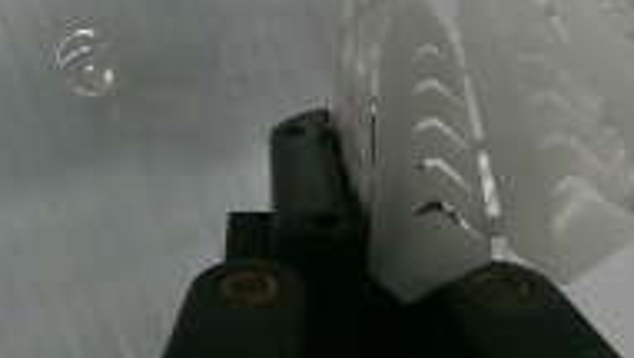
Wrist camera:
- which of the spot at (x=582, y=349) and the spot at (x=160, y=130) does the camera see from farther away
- The spot at (x=160, y=130).
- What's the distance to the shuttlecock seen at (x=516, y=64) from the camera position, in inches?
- 3.3 inches.
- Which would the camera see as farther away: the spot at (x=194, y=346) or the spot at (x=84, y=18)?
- The spot at (x=84, y=18).
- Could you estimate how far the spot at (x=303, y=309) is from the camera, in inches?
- 2.8 inches.
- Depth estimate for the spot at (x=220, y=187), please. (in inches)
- 6.4 inches.
